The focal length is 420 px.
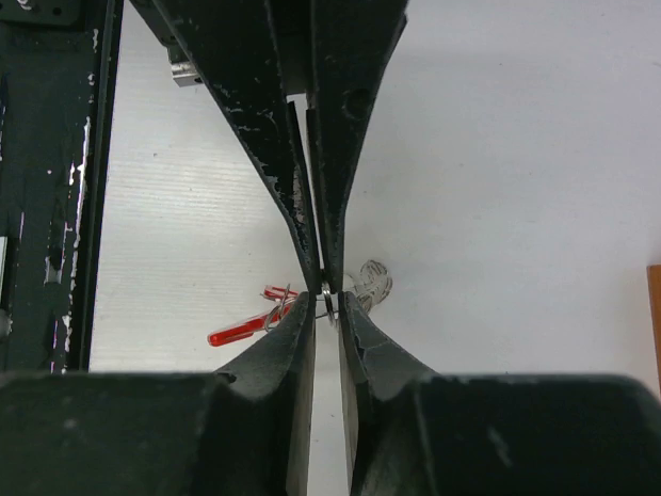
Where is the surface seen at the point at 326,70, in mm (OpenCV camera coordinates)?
(-1, -41, 95)

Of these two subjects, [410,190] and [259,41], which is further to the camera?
[410,190]

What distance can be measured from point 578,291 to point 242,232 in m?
0.264

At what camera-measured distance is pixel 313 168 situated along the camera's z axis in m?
0.122

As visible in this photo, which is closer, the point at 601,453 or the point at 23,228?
the point at 601,453

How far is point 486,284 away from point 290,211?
0.767 feet

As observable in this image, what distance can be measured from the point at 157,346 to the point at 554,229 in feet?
1.030

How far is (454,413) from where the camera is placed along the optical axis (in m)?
0.032

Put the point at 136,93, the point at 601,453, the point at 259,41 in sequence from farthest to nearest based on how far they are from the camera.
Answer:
the point at 136,93 > the point at 259,41 > the point at 601,453

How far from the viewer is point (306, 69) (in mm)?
103

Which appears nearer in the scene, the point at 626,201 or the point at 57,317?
the point at 57,317

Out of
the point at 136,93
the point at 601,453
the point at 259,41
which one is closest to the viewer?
the point at 601,453

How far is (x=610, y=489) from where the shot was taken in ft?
0.093

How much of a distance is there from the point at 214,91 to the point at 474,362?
281 mm

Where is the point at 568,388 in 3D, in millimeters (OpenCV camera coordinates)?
(19, 11, 33)

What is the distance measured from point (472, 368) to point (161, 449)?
31.3 cm

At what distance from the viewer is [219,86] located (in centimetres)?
9.5

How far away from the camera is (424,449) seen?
37 millimetres

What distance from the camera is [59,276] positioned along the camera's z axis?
290mm

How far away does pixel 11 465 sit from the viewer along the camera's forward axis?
0.097 ft

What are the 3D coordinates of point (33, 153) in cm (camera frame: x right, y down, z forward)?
(-21.2, -6.8, 29.6)

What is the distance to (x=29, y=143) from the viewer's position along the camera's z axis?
29.7cm

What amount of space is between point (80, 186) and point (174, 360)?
14.2 cm
